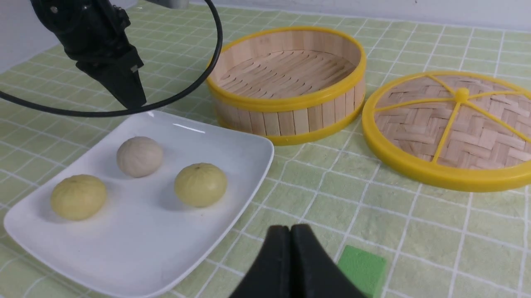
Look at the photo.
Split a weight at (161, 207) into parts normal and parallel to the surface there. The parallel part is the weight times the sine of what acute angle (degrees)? ~1°
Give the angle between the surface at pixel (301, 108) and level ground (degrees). ~88°
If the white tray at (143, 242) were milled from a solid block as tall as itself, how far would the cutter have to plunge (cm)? ~1.9 cm
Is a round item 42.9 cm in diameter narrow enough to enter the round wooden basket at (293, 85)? no
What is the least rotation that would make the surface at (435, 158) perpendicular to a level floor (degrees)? ~76°
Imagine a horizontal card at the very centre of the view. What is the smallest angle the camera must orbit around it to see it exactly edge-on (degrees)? ~39°
